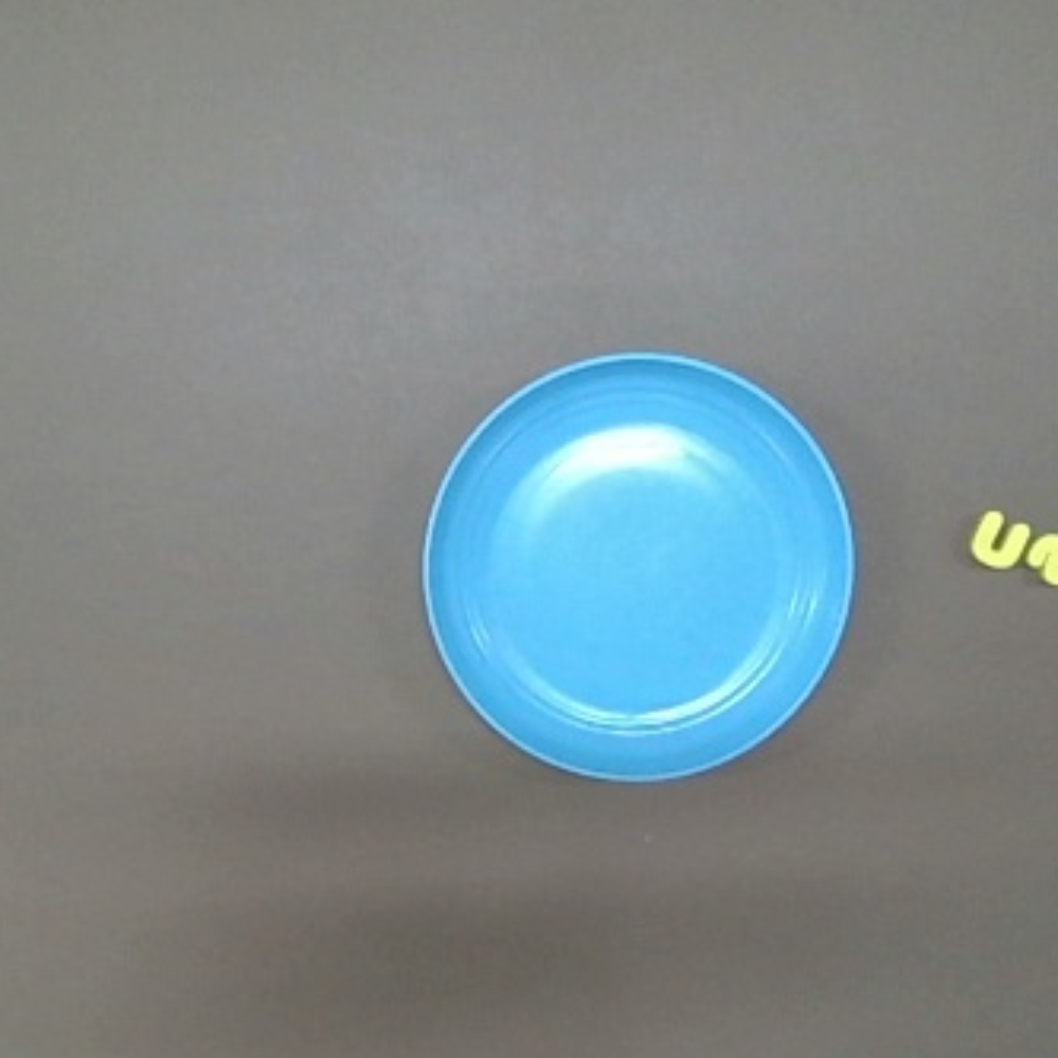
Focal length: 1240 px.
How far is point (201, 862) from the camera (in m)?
0.620
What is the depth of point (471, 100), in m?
0.559
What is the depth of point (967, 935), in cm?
61.0
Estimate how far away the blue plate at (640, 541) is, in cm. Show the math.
Real size ≈ 19.6 cm
Edge pixels: (487, 719), (790, 416)
Size in pixels = √((790 − 487)² + (719 − 416)²) = 429 px
Depth = focal length × real size ÷ size in pixels = 1240 × 19.6 ÷ 429 = 56.7 cm
